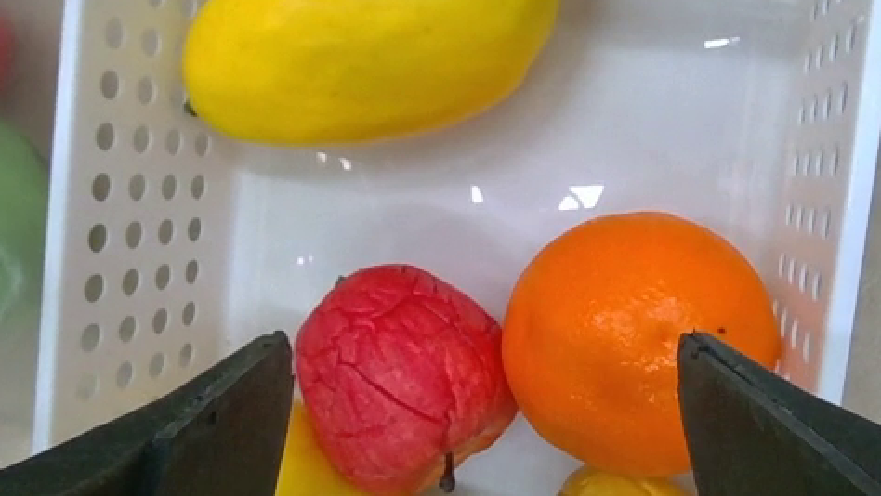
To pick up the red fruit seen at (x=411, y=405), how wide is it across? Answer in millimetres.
63 millimetres

